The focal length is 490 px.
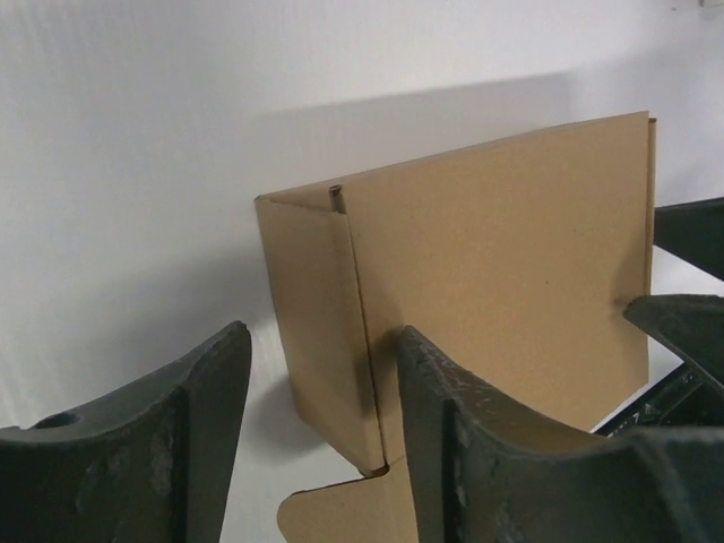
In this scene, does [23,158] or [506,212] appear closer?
[23,158]

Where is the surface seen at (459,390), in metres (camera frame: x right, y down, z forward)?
(0.018, 0.022, 0.092)

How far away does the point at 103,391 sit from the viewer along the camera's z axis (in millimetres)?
152

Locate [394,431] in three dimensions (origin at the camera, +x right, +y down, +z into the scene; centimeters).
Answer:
(1.0, 5.1, 15.7)

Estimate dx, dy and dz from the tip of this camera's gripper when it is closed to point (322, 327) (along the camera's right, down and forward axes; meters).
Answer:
(0.000, -0.001, 0.006)

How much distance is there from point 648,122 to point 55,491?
10.06 inches

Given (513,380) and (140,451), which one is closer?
(140,451)

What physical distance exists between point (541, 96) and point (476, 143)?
0.176 ft

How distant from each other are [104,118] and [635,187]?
21.7 centimetres

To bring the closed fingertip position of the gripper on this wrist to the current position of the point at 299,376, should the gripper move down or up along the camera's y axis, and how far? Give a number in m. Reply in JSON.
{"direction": "down", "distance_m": 0.021}

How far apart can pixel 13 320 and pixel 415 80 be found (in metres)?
0.169

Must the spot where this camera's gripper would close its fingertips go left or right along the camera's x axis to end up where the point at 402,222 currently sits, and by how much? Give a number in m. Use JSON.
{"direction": "right", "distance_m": 0.024}

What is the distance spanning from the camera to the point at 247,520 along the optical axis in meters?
0.194

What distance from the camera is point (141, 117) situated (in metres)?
0.144

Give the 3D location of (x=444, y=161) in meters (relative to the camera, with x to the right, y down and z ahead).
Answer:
(0.026, -0.034, 0.154)

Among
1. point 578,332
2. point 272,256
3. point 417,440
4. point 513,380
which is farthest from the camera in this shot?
point 578,332

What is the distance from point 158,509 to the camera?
0.076 meters

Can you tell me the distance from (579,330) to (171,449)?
18.6 centimetres

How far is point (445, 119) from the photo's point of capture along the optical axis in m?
0.218

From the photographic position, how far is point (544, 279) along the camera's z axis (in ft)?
0.637

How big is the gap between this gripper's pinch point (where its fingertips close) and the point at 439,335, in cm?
4.1

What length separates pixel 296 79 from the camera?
0.172 meters

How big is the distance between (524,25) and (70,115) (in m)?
0.205

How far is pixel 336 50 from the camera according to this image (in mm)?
179

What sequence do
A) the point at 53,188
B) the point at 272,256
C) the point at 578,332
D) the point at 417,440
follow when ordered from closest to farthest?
the point at 417,440, the point at 53,188, the point at 272,256, the point at 578,332

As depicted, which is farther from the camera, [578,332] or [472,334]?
[578,332]

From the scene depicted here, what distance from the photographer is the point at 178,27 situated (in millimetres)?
145
